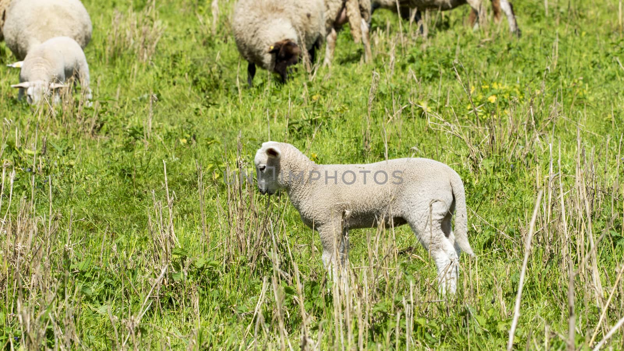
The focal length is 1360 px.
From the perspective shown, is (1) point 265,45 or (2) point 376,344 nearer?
(2) point 376,344

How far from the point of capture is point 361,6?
19.5 meters

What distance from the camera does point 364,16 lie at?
19609mm

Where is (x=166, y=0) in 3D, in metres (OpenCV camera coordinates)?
(-2.48, -3.00, 23.19)

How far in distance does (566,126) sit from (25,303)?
6390 mm

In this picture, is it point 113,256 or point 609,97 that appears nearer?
point 113,256

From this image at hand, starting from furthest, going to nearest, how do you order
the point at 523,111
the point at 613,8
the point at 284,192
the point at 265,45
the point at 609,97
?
the point at 613,8 > the point at 265,45 > the point at 609,97 > the point at 523,111 > the point at 284,192

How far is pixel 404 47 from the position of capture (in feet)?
53.4

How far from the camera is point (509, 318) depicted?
20.5 ft

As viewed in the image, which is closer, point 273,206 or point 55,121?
point 273,206

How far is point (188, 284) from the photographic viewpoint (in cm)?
715

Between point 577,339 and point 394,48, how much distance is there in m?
9.56

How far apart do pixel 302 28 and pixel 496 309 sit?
11.1 m

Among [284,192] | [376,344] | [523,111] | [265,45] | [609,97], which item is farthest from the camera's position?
[265,45]

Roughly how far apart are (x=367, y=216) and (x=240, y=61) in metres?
9.39

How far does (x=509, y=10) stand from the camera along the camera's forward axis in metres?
19.8

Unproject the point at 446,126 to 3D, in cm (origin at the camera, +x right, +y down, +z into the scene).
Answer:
(116, -42, 1166)

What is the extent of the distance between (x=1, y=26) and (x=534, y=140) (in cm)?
1035

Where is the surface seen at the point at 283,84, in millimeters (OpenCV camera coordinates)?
(-315, -1013, 15094)

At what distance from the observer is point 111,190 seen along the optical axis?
34.2ft

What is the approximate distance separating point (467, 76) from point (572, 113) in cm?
136

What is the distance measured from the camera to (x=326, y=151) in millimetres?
11141

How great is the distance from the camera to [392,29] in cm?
2055
